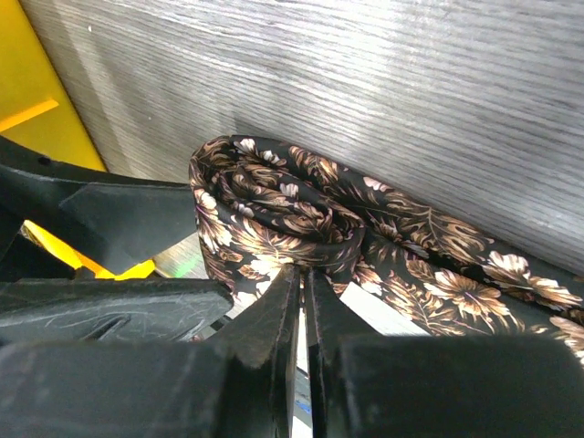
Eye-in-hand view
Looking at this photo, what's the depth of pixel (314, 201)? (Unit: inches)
5.3 inches
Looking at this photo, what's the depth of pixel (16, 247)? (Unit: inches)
7.1 inches
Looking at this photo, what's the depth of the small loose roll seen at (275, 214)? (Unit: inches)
5.1 inches
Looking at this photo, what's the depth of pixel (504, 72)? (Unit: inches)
3.3 inches
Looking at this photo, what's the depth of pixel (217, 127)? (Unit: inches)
6.6 inches
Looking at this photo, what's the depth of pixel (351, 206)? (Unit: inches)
5.4 inches
